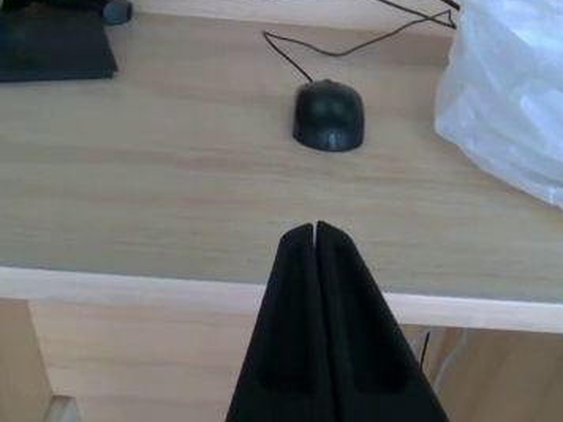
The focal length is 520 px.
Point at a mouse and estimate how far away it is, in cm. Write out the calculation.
Pixel: (329, 127)
Edges: (294, 112), (364, 118)
Apparent span = √((364 - 294)² + (118 - 112)²) = 70 px
True span ≈ 4.9 cm
Depth = focal length · true span / apparent span = 520 · 4.9 / 70 = 36.4 cm
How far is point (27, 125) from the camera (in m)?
0.357
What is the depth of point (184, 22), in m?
0.599
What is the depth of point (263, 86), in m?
0.453
